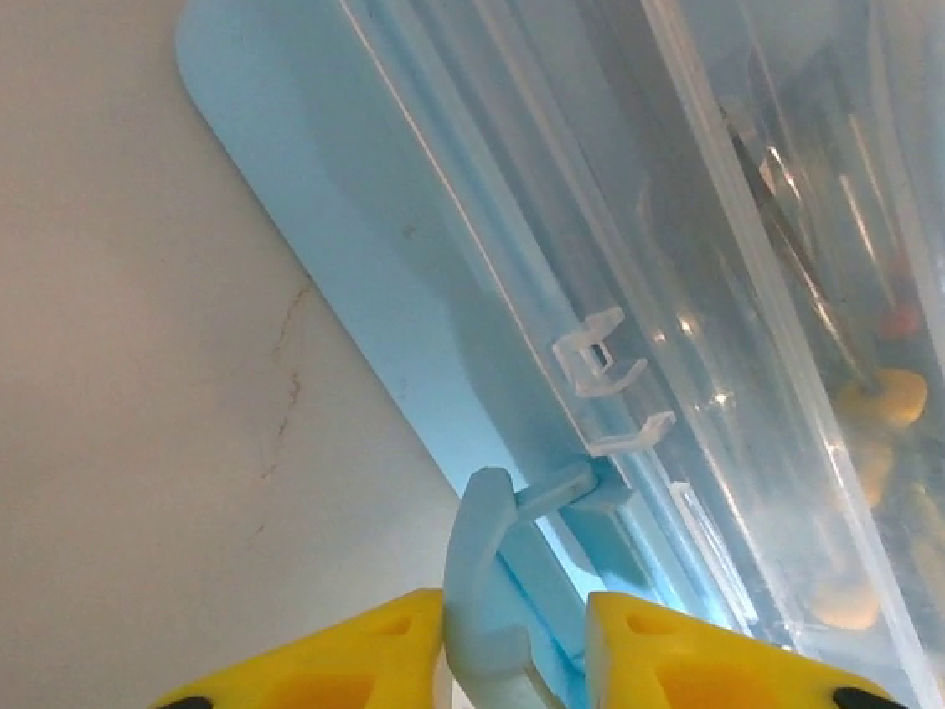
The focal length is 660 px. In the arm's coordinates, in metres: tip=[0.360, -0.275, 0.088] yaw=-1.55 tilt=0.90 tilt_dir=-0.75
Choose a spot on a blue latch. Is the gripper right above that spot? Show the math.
Blue latch: at (476, 550)
Going straight down, the gripper lands at: (521, 626)
Offset right in the picture ≈ -0.004 m
Offset up in the picture ≈ 0.011 m
Picture right, in the arm's axes = (cos(yaw), sin(yaw)) = (cos(-1.55), sin(-1.55)) = (0.021, -1.000)
Picture up, in the arm's axes = (-sin(yaw), cos(yaw)) = (1.000, 0.021)
Move = offset right × picture right + offset up × picture up = -0.004 × (0.021, -1.000) + 0.011 × (1.000, 0.021) = (0.011, 0.004) m
Goal = tip + move = (0.360, -0.275) + (0.011, 0.004) = (0.371, -0.271) m
Length of the move = √(0.011² + 0.004²) = 0.012 m
Lined up (within 0.02 m)? 0.012 < 0.02, so yes
